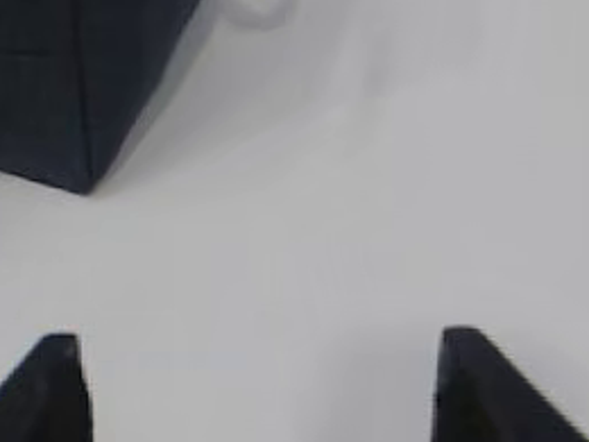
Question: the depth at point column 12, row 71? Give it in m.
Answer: 0.494

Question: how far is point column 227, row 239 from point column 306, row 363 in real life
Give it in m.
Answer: 0.080

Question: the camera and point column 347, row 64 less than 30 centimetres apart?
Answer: No.

